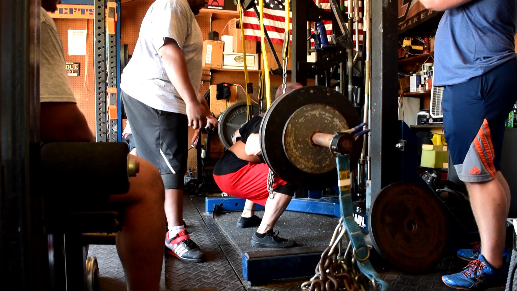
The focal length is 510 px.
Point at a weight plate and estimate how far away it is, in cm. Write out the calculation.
Position in the image: (282, 120)
Edge pixels: (285, 180), (323, 87)
Span in pixels = √((323 - 285)² + (180 - 87)²) = 100 px
Physical span ≈ 41.5 cm
Depth = focal length × physical span / span in pixels = 510 × 41.5 / 100 = 211.7 cm
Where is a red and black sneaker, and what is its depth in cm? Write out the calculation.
Position in the image: (184, 247)
Edge pixels: (165, 236), (206, 260)
Span in pixels = √((206 - 165)² + (260 - 236)²) = 48 px
Physical span ≈ 27.2 cm
Depth = focal length × physical span / span in pixels = 510 × 27.2 / 48 = 289.0 cm
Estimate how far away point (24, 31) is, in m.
1.284
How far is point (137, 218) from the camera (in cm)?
171.7
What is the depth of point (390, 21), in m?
2.656
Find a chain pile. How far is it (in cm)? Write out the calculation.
Position in the image: (337, 269)
Edge pixels: (334, 290), (342, 218)
Span in pixels = √((342 - 334)² + (290 - 218)²) = 72 px
Physical span ≈ 27.2 cm
Depth = focal length × physical span / span in pixels = 510 × 27.2 / 72 = 192.7 cm
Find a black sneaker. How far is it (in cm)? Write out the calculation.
Position in the image: (272, 241)
Edge pixels: (251, 239), (296, 243)
Span in pixels = √((296 - 251)² + (243 - 239)²) = 45 px
Physical span ≈ 26.7 cm
Depth = focal length × physical span / span in pixels = 510 × 26.7 / 45 = 302.6 cm
